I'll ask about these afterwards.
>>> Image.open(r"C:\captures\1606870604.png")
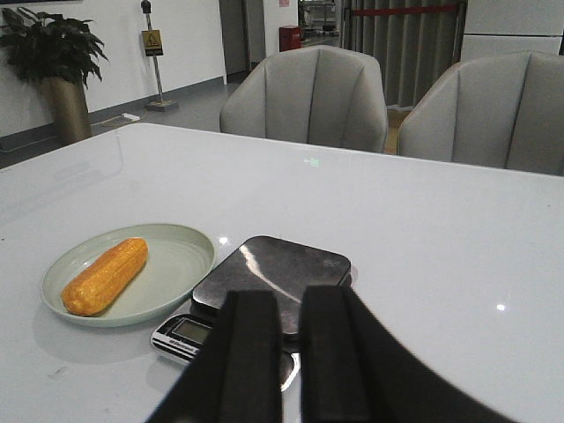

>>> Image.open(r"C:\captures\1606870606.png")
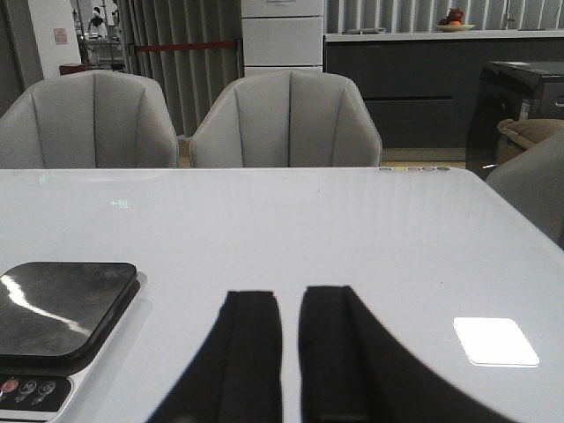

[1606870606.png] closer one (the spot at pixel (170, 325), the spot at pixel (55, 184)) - The spot at pixel (170, 325).
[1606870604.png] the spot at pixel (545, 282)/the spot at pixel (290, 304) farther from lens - The spot at pixel (545, 282).
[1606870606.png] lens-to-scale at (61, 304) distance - 39.4 centimetres.
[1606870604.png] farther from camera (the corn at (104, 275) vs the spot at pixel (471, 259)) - The spot at pixel (471, 259).
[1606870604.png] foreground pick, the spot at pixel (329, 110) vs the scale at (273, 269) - The scale at (273, 269).
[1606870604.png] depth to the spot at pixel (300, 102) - 128.3 centimetres.
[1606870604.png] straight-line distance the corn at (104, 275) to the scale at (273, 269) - 18.4 centimetres.
